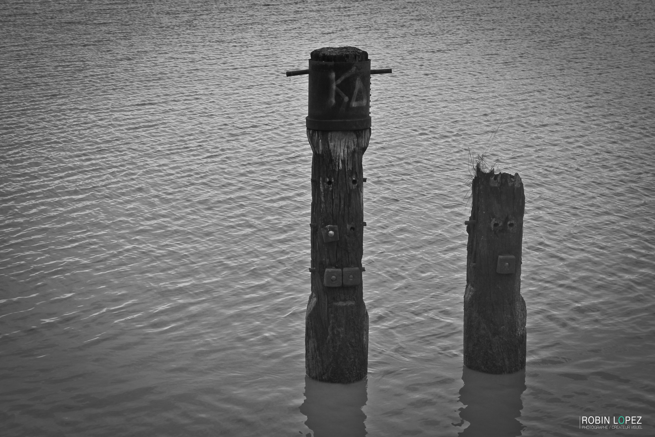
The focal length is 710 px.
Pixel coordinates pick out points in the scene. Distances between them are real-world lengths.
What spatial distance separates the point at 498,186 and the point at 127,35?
91.4ft

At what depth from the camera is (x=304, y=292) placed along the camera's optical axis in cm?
1062

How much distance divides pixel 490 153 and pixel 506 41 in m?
15.8

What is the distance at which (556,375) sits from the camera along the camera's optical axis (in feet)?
26.9

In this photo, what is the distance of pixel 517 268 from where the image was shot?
24.2ft

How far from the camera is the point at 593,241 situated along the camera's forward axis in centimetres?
1229

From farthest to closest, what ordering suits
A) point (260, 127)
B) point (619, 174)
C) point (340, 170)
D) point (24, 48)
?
point (24, 48), point (260, 127), point (619, 174), point (340, 170)

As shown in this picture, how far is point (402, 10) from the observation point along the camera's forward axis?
129 feet

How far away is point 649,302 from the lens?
32.9 ft

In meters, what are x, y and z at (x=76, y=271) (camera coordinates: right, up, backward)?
(-3.96, -0.84, -11.16)

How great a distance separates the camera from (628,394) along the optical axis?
780cm

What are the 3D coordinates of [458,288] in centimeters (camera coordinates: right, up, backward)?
(199, -106, -1073)

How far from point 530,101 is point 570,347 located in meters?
14.4

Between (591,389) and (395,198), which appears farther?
(395,198)

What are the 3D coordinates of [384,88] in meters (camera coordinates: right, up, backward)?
(1.91, 4.38, -23.91)

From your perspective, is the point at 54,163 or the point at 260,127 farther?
the point at 260,127

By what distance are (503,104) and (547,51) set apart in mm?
8759

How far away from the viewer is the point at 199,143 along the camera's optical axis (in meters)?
18.4

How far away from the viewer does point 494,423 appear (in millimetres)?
7457

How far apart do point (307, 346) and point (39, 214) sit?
7.99 m

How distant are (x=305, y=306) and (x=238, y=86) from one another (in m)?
15.6

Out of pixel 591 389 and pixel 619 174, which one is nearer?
pixel 591 389

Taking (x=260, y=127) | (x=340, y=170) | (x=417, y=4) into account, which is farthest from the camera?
(x=417, y=4)
